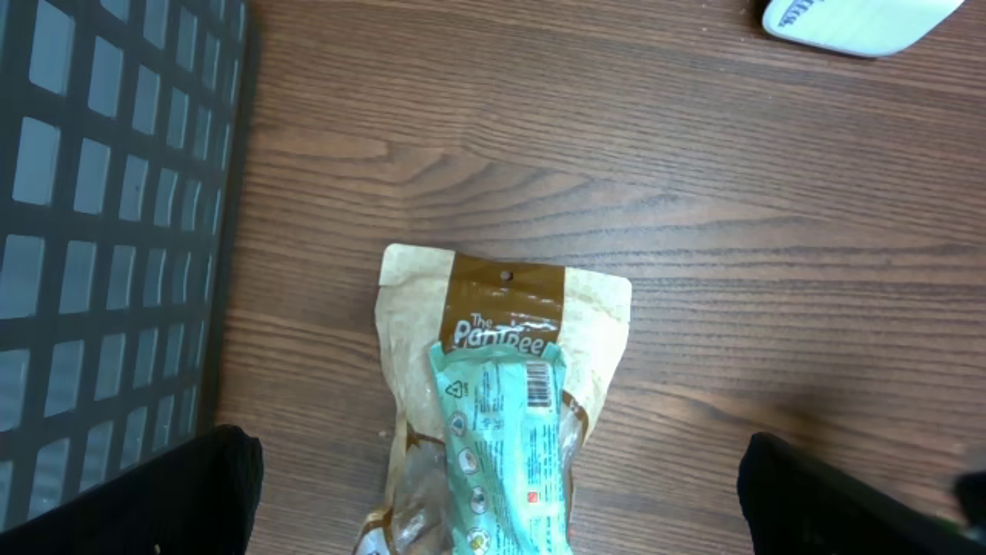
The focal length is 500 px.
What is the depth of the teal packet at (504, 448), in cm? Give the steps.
Actual size ≈ 6.1 cm
Edges: (446, 450), (560, 447)
Size in the image = sqrt((560 - 446)^2 + (450 - 447)^2) = 114 px
Depth = focal length * actual size / size in the image = 500 * 6.1 / 114 = 26.8 cm
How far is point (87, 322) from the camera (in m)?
0.18
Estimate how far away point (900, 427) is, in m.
0.31
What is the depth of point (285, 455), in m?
0.32
